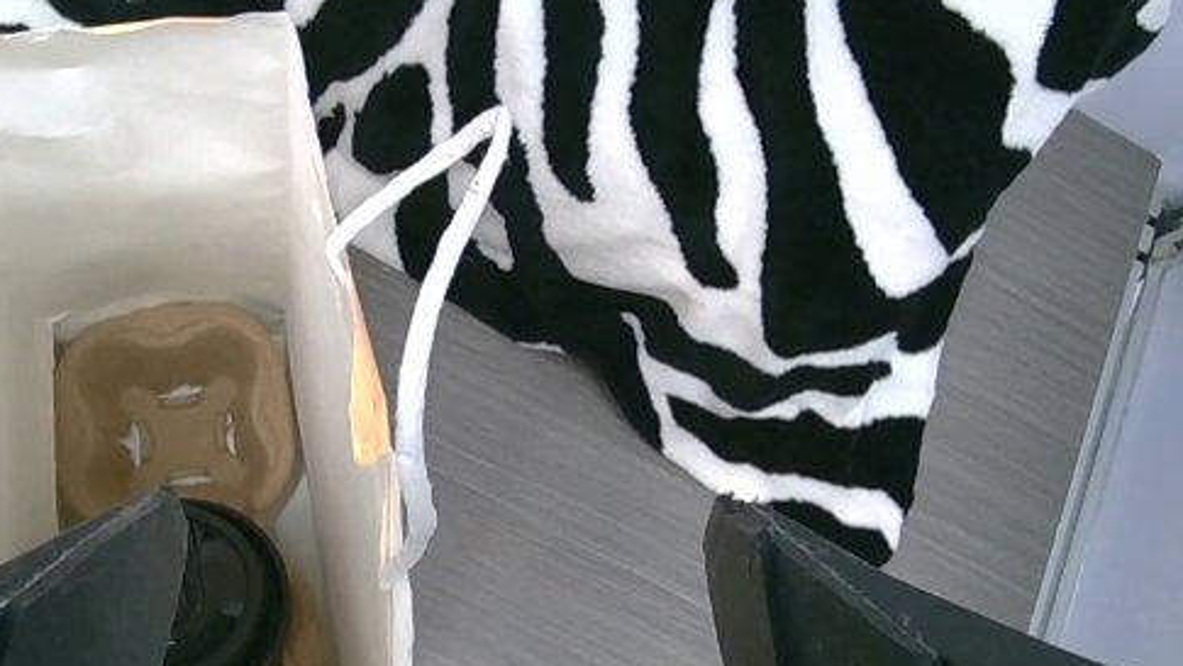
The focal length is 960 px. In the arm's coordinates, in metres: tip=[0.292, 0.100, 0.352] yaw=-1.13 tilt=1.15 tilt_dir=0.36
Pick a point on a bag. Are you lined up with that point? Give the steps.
Bag: pixel (25, 189)
Where the gripper would land if lowered straight down: (400, 560)
Gap right in the image: about -0.109 m
Gap up in the image: about 0.116 m
Image right, in the arm's axes = (cos(yaw), sin(yaw)) = (cos(-1.13), sin(-1.13)) = (0.427, -0.904)
Image up, in the arm's axes = (-sin(yaw), cos(yaw)) = (0.904, 0.427)
Move = gap right * image right + gap up * image up = -0.109 * (0.427, -0.904) + 0.116 * (0.904, 0.427) = (0.058, 0.148) m
Target = tip + move = (0.292, 0.100) + (0.058, 0.148) = (0.350, 0.248) m
Length of the move = sqrt(0.058^2 + 0.148^2) = 0.159 m
Lined up (within 0.02 m)? 0.159 >= 0.02, so no
